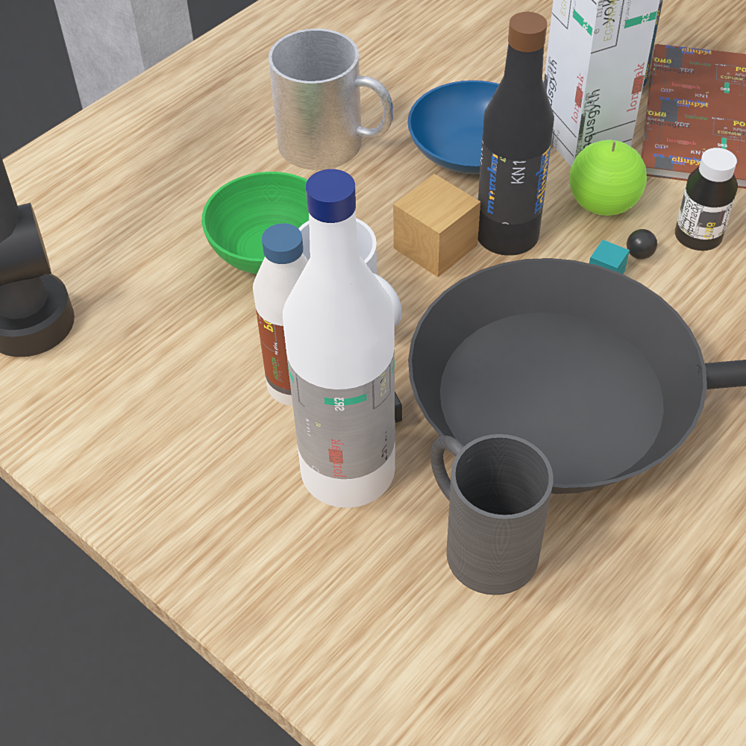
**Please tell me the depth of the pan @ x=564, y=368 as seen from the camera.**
~99.3cm

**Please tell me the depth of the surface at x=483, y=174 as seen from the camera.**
~103.4cm

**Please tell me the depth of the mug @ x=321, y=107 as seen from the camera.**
~110.5cm

